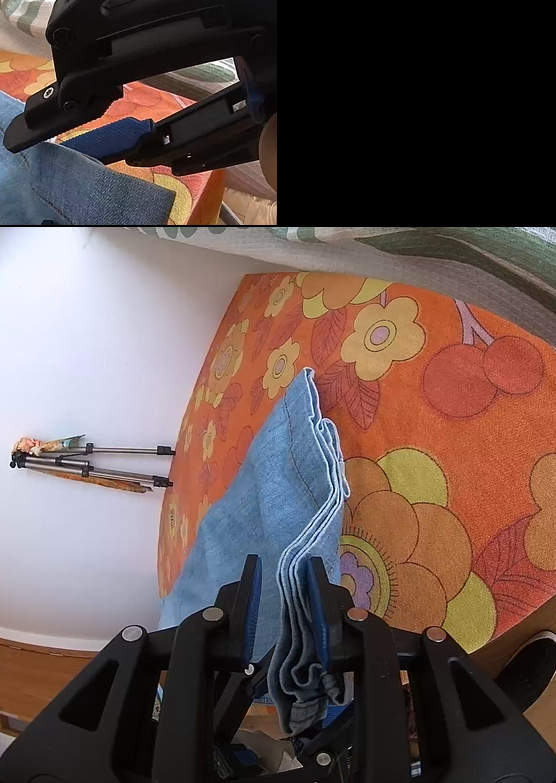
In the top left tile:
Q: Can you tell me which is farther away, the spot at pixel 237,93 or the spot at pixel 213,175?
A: The spot at pixel 213,175.
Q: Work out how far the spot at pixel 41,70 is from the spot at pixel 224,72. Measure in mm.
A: 208 mm.
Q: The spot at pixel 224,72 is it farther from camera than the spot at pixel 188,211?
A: Yes.
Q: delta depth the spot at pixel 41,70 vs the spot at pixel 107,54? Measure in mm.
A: 208 mm.
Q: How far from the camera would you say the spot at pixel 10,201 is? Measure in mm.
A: 129 mm.
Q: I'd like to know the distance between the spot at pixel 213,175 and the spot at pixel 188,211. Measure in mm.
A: 104 mm.
